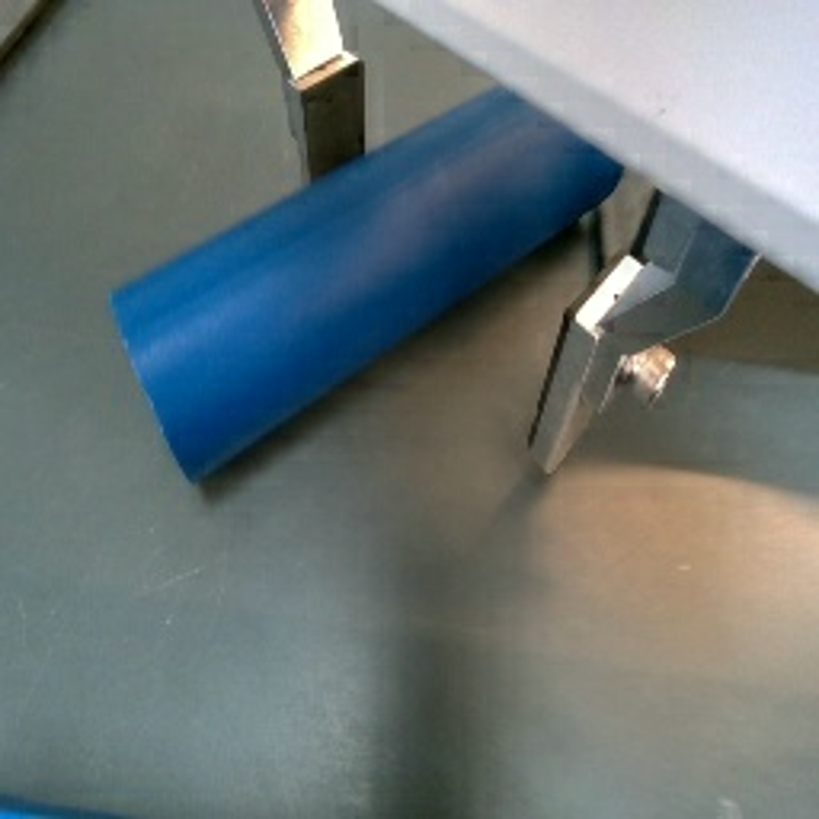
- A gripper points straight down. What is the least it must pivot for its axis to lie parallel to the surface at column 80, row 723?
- 90 degrees
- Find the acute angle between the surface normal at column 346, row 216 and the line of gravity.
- 12 degrees
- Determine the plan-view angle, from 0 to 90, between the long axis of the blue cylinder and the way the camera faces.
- 54 degrees
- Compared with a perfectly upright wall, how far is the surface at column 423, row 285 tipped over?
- 15 degrees
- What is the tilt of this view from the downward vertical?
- 34 degrees
